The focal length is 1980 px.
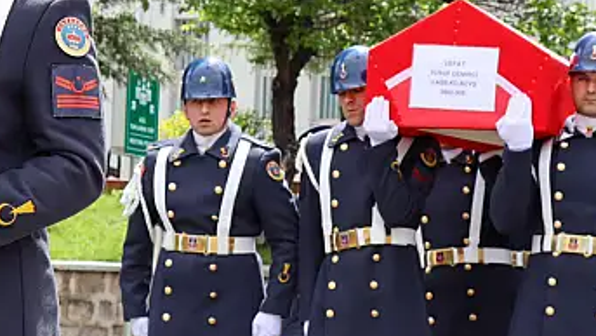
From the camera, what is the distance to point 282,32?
3335cm

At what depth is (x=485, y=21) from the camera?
822 centimetres

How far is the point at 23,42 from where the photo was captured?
4.00 m

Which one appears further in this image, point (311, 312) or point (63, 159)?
point (311, 312)

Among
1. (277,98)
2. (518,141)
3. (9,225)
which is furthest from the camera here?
(277,98)

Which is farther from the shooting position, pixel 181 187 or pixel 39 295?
pixel 181 187

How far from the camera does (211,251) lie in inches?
356

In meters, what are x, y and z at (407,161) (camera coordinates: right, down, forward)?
(0.47, -0.03, 8.57)

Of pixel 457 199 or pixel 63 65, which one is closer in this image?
pixel 63 65

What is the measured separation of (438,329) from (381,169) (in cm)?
90

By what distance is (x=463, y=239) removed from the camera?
29.4 feet

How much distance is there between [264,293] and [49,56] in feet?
17.5

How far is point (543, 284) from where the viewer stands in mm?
8092

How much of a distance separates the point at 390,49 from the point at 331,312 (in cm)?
117

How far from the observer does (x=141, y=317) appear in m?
9.38

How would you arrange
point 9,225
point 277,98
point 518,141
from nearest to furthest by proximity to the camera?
point 9,225 → point 518,141 → point 277,98

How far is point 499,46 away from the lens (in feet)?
26.8

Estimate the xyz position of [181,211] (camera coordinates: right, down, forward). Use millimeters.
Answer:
(-531, 198, 9031)

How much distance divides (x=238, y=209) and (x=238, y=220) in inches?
2.1

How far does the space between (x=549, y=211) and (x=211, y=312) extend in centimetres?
176

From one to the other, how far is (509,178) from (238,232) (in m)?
1.53

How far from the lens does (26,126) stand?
4.01 metres

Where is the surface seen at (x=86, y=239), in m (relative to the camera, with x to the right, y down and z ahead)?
(-2.90, 0.97, 27.02)
